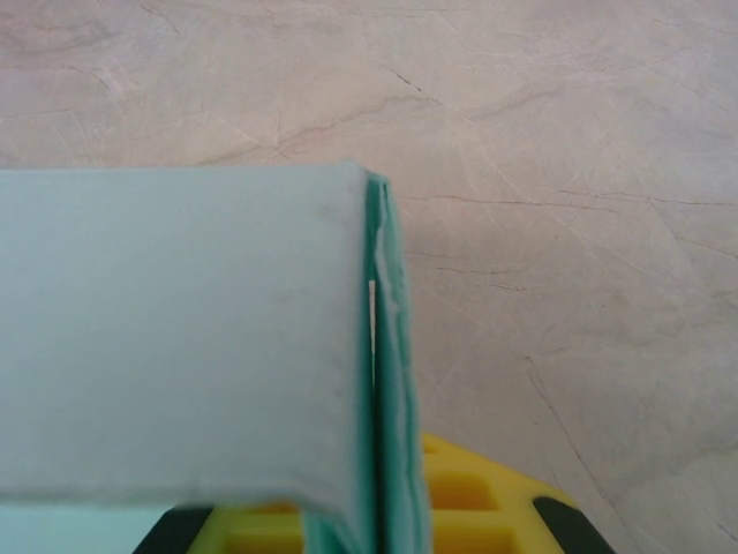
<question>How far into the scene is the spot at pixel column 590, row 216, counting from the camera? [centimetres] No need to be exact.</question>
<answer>around 16 centimetres</answer>
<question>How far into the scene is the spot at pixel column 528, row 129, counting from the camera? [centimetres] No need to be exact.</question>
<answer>around 18 centimetres</answer>
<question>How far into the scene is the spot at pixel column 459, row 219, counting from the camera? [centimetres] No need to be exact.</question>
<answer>around 17 centimetres</answer>
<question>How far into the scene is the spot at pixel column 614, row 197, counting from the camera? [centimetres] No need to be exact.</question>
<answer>around 16 centimetres</answer>
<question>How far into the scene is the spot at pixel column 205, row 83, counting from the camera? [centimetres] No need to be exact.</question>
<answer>around 23 centimetres</answer>
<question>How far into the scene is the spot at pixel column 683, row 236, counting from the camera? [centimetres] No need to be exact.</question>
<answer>around 15 centimetres</answer>
